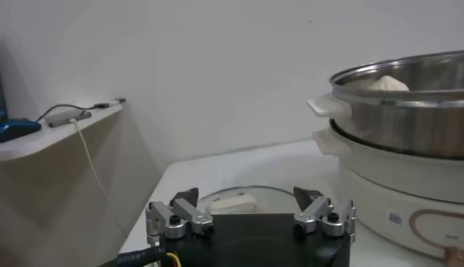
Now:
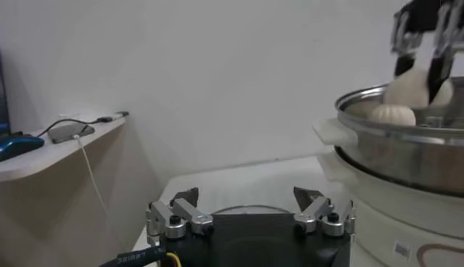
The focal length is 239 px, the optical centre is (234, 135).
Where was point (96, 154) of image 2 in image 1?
[95, 142]
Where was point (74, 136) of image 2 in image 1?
[71, 120]
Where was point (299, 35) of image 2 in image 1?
[295, 17]
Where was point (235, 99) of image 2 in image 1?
[232, 83]
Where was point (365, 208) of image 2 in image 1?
[360, 180]
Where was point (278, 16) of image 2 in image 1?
out of view
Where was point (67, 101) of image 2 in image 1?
[64, 89]
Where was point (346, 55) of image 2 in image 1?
[343, 36]
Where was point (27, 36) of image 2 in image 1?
[20, 22]
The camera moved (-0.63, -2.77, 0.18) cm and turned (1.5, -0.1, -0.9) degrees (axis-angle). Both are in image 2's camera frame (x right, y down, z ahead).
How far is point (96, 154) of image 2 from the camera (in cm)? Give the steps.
Same point in image 1: (95, 142)
Lens distortion: small
Corrected for the turn = (95, 142) rotated by (-1.5, 0.1, 0.9) degrees = (95, 146)
Disparity in y = 146 - 154 = -8 px, too small to triangulate
Estimated depth ≈ 74.5 cm
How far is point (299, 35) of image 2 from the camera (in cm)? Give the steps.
Same point in image 1: (295, 17)
Lens distortion: small
Corrected for the turn = (295, 17) rotated by (-1.5, 0.1, 0.9) degrees = (296, 26)
Disparity in y = 26 - 35 = -9 px, too small to triangulate
Estimated depth ≈ 62.2 cm
